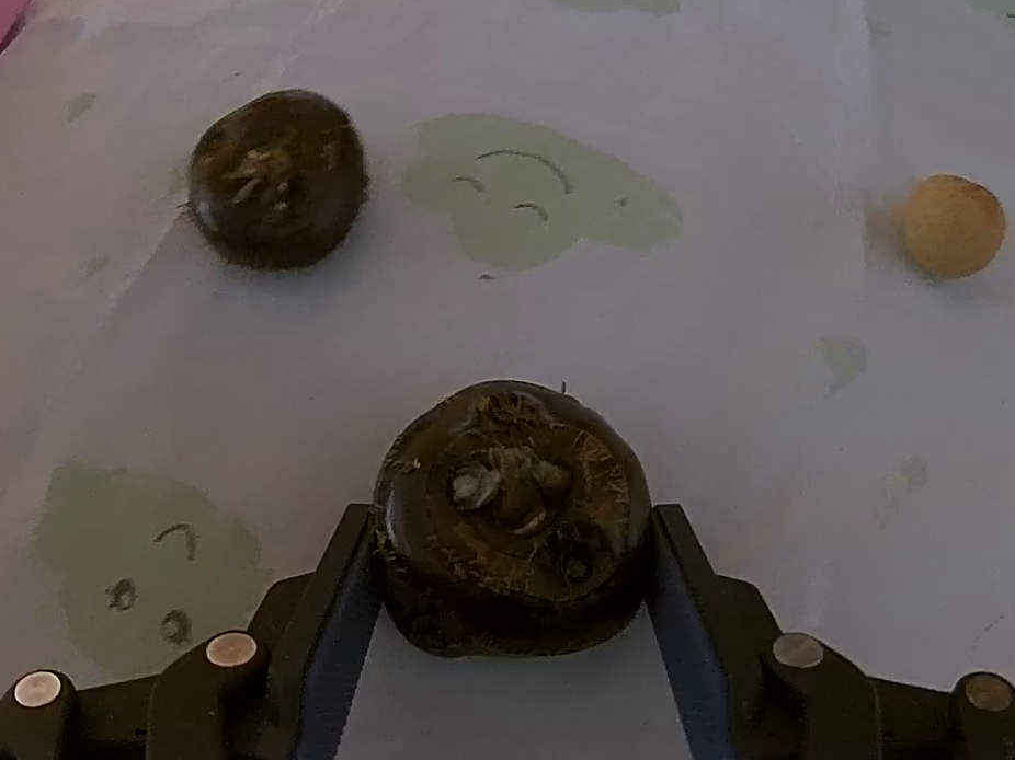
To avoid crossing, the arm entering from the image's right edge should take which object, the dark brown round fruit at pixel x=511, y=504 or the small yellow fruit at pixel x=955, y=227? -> the small yellow fruit
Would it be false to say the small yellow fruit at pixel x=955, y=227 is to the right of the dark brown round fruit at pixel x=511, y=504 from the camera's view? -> no
